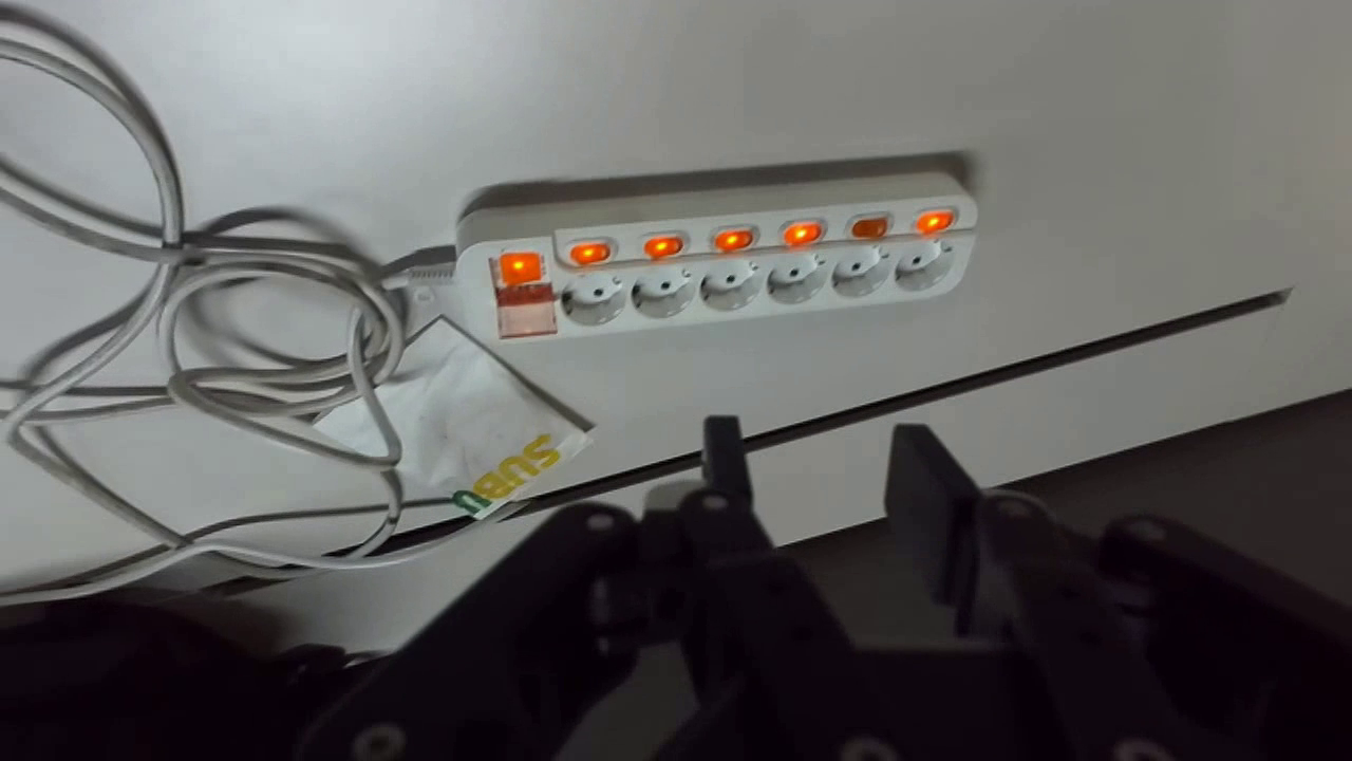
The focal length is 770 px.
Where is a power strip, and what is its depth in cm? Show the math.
Pixel: (717, 260)
Endpoints: (454, 279), (974, 234)
Size in pixels = √((974 − 454)² + (279 − 234)²) = 522 px
True size ≈ 31.7 cm
Depth = focal length × true size / size in pixels = 770 × 31.7 / 522 = 46.8 cm
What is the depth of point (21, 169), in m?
0.378
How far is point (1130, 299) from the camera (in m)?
0.616
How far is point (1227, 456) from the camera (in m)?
0.767
